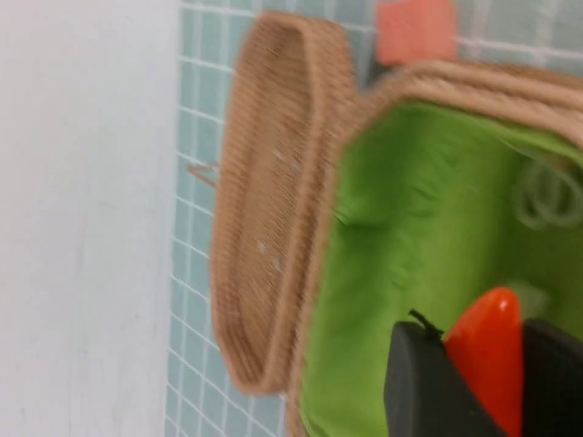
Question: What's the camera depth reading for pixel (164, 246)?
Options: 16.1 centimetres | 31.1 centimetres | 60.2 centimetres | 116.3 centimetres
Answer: 60.2 centimetres

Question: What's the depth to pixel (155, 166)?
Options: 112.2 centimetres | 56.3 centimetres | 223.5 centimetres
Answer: 56.3 centimetres

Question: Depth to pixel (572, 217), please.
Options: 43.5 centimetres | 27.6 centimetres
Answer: 27.6 centimetres

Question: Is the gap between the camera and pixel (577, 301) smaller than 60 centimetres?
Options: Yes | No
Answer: Yes

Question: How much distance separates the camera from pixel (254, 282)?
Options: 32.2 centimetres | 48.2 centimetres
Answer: 48.2 centimetres

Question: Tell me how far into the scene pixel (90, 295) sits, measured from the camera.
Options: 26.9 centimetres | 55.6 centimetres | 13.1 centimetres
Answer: 55.6 centimetres

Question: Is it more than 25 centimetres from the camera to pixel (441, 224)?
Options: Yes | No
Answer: Yes

